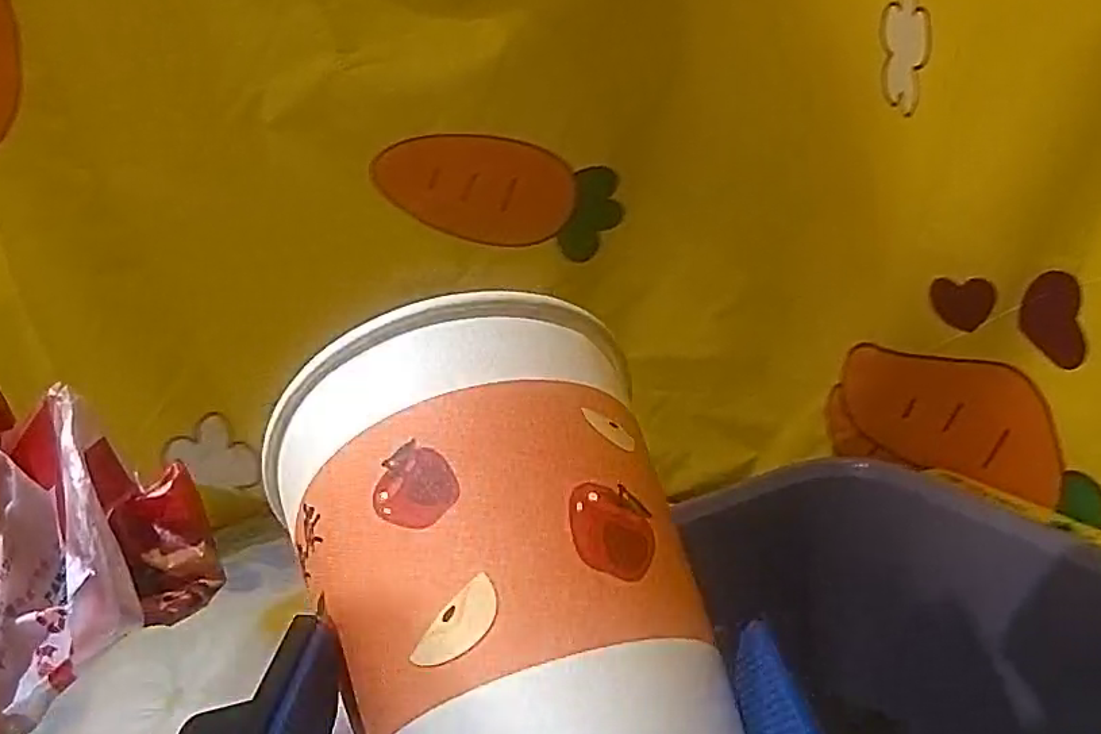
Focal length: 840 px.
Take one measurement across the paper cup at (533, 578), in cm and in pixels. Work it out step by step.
Physical size ≈ 5.0 cm
Endpoints: (339, 648), (675, 528)
Size in pixels = √((675 − 339)² + (648 − 528)²) = 357 px
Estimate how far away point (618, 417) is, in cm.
12.8
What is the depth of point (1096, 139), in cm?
27.7
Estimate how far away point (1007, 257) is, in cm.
34.3
